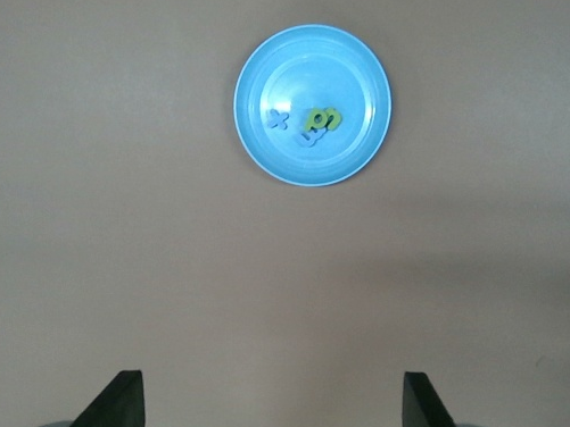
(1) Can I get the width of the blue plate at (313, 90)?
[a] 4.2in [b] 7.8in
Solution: [b]
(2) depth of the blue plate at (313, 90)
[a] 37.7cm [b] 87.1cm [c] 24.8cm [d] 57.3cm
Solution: [d]
